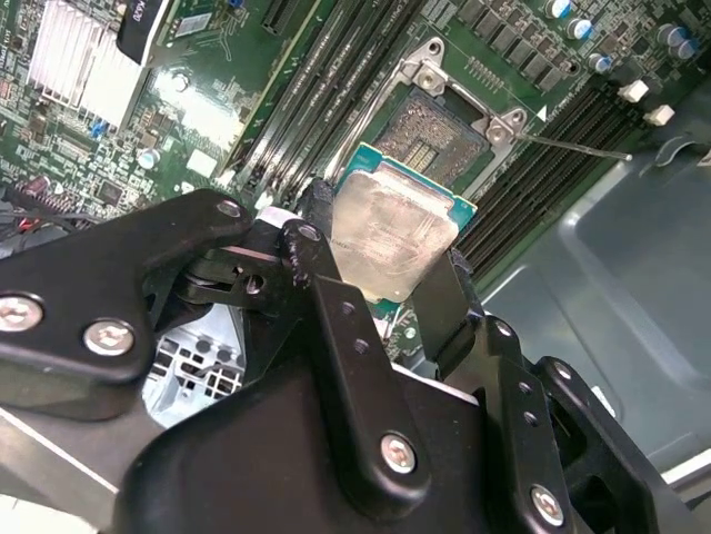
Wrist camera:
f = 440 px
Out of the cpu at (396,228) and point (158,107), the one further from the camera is point (158,107).
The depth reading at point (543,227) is 25.9 cm.
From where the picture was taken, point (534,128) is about 22.8 cm away.
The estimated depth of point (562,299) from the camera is 22.8 cm.
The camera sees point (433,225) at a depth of 14.4 cm.
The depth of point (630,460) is 9.1 cm.
